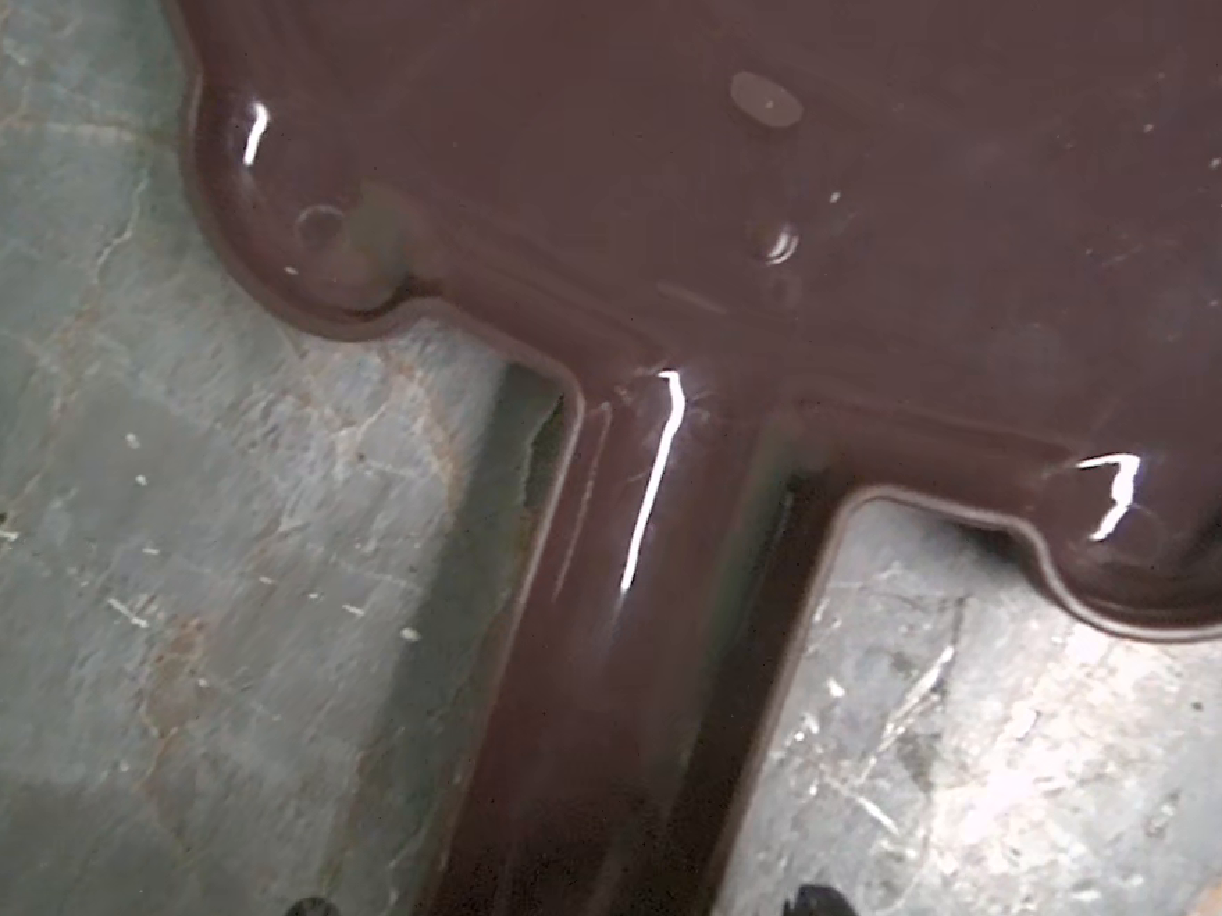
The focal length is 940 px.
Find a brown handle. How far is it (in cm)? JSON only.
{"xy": [662, 605], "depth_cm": 10.9}
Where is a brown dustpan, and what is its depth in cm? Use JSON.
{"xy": [1014, 72], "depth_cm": 11.1}
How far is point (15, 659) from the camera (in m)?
0.115
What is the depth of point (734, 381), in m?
0.109
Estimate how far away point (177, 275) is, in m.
0.114
